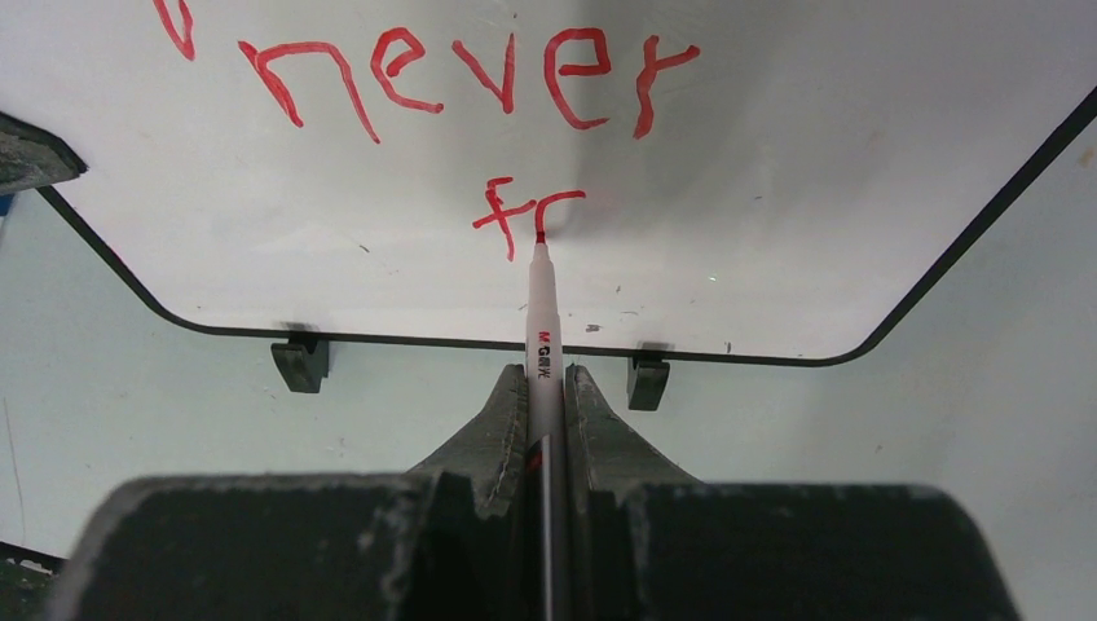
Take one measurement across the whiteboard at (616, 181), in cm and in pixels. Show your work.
Real size ~ 28.6 cm
Edge pixels: (71, 181), (1008, 181)
Size in pixels = 1008 - 71 = 937 px
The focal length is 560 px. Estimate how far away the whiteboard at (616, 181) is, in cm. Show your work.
Distance from the camera = focal length * real size / size in pixels = 560 * 28.6 / 937 = 17.1 cm
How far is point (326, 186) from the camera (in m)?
0.175
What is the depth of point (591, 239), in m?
0.191
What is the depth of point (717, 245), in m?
0.190
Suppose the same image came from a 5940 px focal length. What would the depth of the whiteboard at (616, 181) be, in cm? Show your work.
Distance from the camera = focal length * real size / size in pixels = 5940 * 28.6 / 937 = 181.3 cm
